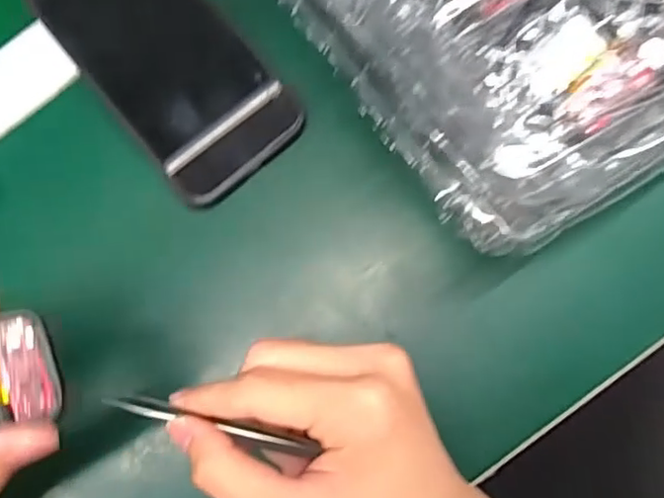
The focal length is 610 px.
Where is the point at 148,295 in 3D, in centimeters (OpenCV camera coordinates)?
(-9.9, 2.5, 31.7)

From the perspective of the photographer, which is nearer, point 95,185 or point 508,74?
point 508,74

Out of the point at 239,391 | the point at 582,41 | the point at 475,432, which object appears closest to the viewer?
the point at 582,41

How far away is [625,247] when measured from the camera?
1.045 ft

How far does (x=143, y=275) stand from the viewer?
316 mm

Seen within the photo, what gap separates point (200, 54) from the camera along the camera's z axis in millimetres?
321

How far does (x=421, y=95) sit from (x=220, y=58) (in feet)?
0.437

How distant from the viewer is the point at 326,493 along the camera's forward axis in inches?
8.77

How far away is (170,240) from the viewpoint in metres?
0.319

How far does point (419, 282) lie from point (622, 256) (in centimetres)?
10.2

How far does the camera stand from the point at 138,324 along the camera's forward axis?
1.031 feet

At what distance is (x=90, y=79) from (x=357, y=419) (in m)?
0.233

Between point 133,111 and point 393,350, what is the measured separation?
0.611 feet

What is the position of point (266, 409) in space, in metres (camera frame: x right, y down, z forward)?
(-0.026, 0.062, 0.230)

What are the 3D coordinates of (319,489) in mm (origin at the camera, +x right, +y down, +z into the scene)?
(-5, 91, 224)

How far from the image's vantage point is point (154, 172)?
0.319 metres

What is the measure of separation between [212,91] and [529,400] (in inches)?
8.90

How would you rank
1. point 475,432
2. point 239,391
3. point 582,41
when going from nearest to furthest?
point 582,41 < point 239,391 < point 475,432

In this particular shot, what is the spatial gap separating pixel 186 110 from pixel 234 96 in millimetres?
26

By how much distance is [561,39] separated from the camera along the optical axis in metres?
0.215

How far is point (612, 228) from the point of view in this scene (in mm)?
319

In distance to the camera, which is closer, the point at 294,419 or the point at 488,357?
the point at 294,419
